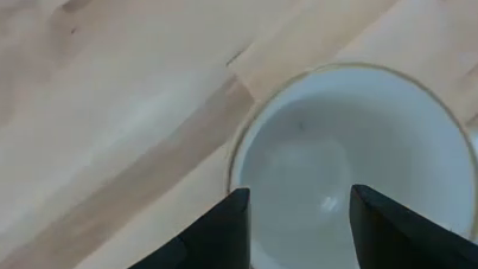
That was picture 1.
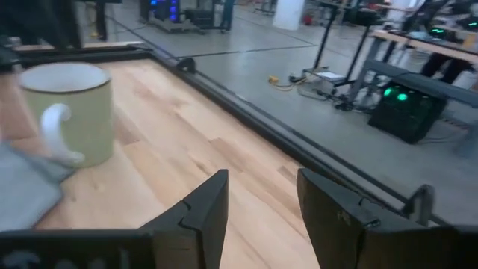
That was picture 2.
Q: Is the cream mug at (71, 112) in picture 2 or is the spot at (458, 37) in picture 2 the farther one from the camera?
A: Farther: the spot at (458, 37) in picture 2
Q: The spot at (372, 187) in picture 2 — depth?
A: Roughly 66.8 inches from the viewpoint.
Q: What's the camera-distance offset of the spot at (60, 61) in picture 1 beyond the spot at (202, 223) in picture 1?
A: Looks like 6.5 inches.
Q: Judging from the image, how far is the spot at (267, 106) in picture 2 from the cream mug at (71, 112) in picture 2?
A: 92.4 inches or so.
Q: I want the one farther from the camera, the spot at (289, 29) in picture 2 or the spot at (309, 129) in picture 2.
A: It would be the spot at (289, 29) in picture 2.
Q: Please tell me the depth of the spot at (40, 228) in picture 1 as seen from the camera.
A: Close to 9.4 inches.
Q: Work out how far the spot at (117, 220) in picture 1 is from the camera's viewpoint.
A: I'd estimate 9.5 inches.
